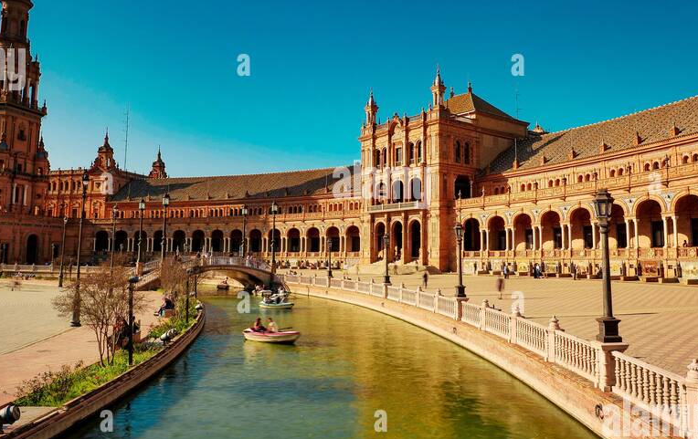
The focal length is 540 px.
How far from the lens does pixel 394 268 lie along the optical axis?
56.3 metres

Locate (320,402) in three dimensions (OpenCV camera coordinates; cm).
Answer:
(-74, 503, 1468)

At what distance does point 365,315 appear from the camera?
109 ft

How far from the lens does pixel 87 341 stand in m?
21.8

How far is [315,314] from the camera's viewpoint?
1363 inches

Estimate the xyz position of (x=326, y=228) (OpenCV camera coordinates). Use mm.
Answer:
(-2775, 1267, 72380)

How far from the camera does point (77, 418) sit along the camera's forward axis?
494 inches

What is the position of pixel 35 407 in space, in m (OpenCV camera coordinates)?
(-6.81, 4.12, 12.14)

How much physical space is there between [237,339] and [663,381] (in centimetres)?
2062

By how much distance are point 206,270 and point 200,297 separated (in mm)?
2625

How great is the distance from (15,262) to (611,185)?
75127 mm

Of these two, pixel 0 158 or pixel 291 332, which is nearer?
pixel 291 332

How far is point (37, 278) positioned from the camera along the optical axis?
61.7m

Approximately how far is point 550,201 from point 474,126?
1914cm

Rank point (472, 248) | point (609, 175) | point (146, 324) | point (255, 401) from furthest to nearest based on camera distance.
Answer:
point (472, 248)
point (609, 175)
point (146, 324)
point (255, 401)

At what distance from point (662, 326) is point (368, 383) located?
9.83 meters

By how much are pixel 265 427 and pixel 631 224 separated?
38.9m

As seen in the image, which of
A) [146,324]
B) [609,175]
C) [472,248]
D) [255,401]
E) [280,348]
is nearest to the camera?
[255,401]

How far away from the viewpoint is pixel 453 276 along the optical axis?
5190 cm

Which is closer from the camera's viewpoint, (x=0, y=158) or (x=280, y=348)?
(x=280, y=348)

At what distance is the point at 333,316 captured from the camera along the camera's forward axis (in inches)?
1314

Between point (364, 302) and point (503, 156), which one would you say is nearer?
point (364, 302)

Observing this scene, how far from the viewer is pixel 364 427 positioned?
12.5m
